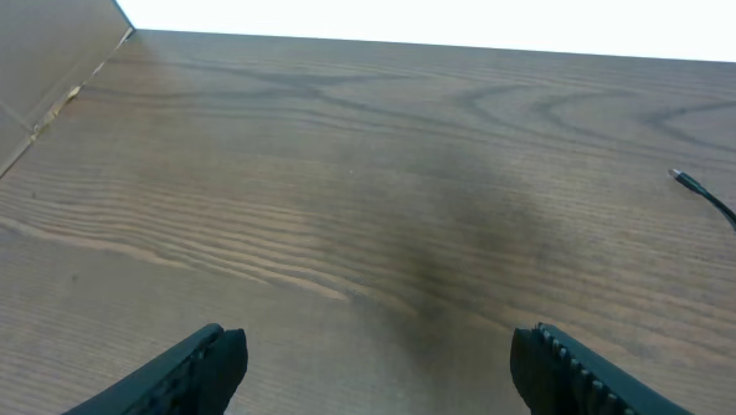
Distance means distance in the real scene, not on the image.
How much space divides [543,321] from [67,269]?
17.85 inches

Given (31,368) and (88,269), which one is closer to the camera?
(31,368)

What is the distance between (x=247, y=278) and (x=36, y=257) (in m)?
0.234

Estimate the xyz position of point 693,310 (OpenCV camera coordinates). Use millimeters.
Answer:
(261, 82, 312)

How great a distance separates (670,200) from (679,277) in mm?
79

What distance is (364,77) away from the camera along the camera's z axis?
0.513 metres

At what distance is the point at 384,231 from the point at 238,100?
274 millimetres

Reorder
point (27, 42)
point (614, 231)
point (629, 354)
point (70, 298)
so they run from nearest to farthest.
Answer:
point (629, 354) → point (614, 231) → point (70, 298) → point (27, 42)

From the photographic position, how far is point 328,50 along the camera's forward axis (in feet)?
1.812

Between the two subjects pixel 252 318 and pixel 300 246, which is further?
pixel 300 246

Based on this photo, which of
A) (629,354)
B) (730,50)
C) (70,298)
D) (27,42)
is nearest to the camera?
(629,354)

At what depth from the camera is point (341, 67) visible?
0.529 meters

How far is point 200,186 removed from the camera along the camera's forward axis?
0.448 m

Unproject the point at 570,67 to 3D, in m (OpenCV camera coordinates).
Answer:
(0.244, -0.169, 0.475)

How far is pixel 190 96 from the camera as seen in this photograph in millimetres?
535

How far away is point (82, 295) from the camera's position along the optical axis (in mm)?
392

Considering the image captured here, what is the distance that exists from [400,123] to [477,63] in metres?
0.135

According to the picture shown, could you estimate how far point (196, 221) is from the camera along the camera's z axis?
1.388 ft

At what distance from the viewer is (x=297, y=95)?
1.677ft

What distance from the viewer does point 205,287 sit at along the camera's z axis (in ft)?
1.248

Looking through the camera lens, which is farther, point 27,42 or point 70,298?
point 27,42

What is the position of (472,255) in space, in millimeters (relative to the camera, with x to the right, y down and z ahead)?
(95, 43, 363)

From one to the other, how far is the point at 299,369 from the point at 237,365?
0.796 feet
